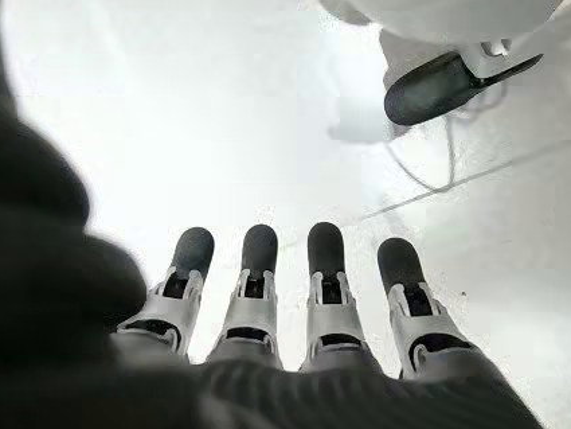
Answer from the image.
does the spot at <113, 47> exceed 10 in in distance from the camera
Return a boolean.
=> True
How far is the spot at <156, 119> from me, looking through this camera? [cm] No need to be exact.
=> 44 cm
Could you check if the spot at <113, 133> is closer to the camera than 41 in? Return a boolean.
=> True
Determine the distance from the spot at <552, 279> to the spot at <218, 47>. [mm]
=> 400 mm
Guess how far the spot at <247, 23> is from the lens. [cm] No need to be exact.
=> 42 cm
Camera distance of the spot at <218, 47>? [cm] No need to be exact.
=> 42 cm
